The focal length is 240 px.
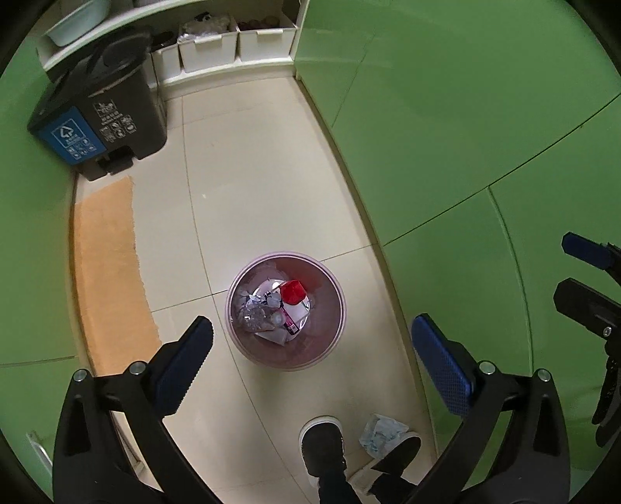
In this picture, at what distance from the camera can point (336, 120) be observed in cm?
63.3

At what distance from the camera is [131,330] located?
491mm

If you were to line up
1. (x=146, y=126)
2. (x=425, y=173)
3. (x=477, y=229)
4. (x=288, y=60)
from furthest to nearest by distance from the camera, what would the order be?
(x=288, y=60) → (x=146, y=126) → (x=425, y=173) → (x=477, y=229)

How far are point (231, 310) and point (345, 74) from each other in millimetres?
622

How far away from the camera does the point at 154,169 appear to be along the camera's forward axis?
0.611 m

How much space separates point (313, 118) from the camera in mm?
765

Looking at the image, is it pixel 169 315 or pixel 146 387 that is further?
pixel 169 315

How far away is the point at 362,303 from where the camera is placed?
0.638 meters

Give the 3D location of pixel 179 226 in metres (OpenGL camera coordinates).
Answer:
(-0.361, 0.070, -0.590)

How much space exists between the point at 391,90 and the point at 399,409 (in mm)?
844

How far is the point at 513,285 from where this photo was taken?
26.6 centimetres

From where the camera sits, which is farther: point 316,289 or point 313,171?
point 313,171

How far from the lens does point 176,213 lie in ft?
1.956

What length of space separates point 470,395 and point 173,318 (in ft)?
2.096

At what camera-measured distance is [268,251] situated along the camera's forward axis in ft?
2.038

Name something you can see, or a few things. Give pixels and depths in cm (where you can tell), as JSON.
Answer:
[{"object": "red cap", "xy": [294, 292], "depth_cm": 56.3}, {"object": "black shoe", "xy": [323, 446], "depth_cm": 46.9}, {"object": "cream tiled floor", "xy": [252, 186], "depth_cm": 65.8}, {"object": "round pink plastic wastebasket", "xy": [241, 341], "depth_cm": 39.4}, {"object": "black-and-blue pedal bin", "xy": [101, 113]}]

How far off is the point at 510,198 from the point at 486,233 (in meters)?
0.076

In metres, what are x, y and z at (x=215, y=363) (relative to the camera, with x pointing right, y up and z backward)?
(-0.237, -0.284, -0.526)
